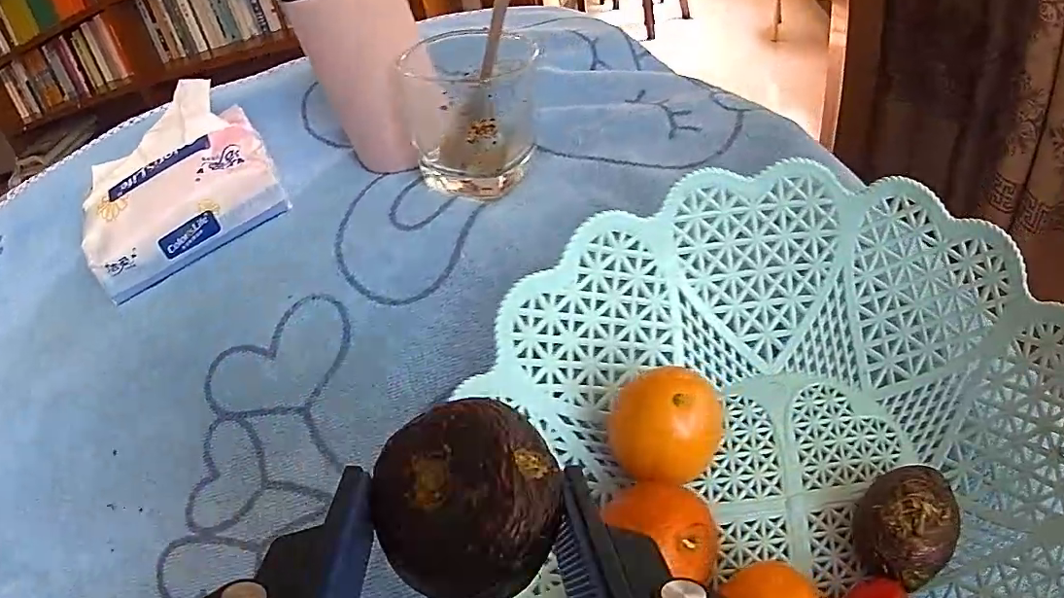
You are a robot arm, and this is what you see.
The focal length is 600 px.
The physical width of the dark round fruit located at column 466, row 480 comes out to thirty-seven millimetres.
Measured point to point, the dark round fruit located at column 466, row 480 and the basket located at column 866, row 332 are one hundred seventy-three millimetres apart.
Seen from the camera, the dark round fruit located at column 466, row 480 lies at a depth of one hundred six millimetres.
